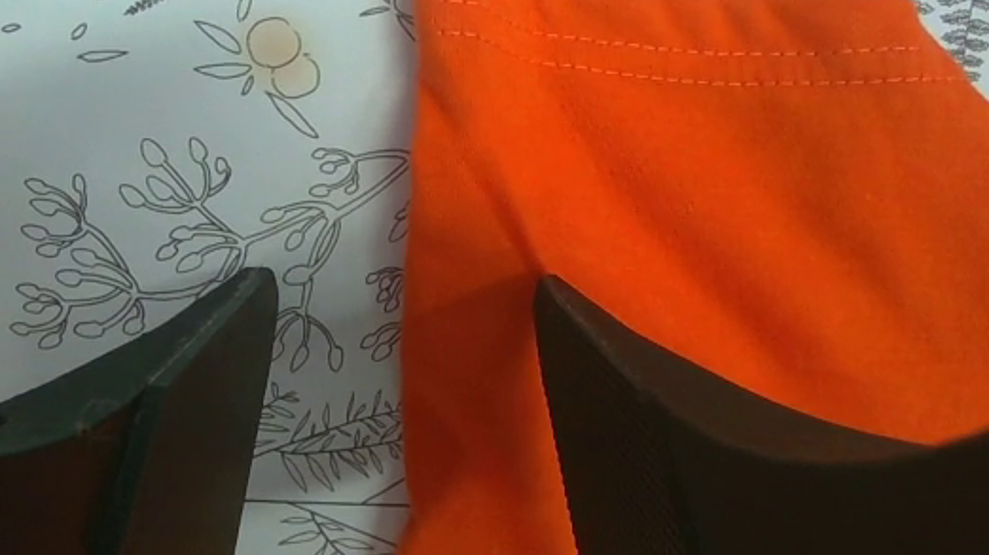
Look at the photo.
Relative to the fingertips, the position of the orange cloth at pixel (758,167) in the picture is higher.
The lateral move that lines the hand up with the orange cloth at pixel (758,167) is 0.079 m to the right.
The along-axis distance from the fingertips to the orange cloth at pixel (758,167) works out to 0.028 m.
